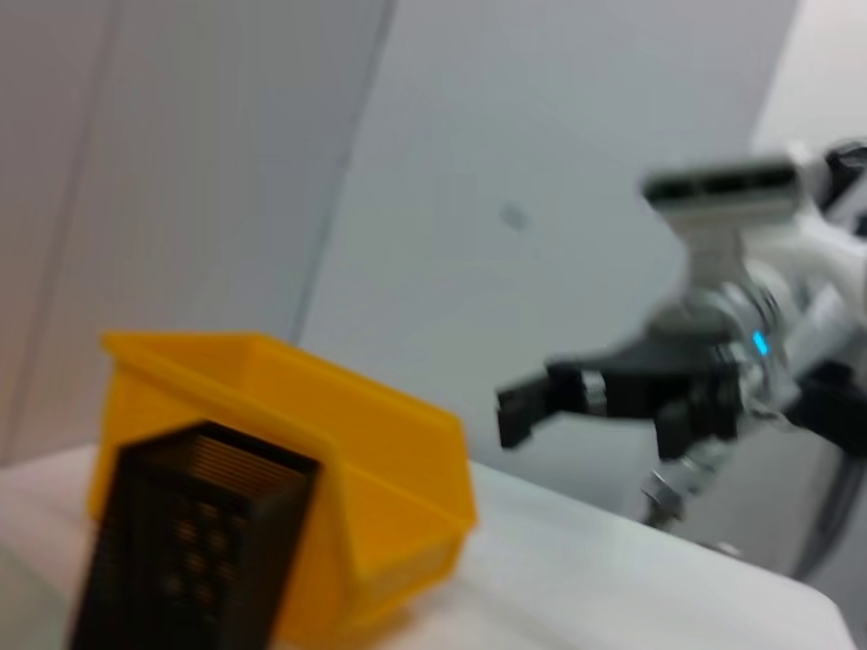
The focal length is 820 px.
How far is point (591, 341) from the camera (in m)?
0.86
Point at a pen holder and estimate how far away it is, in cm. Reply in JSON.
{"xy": [188, 543], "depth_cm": 35.2}
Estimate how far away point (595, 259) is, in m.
0.85
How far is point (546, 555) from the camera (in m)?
0.66
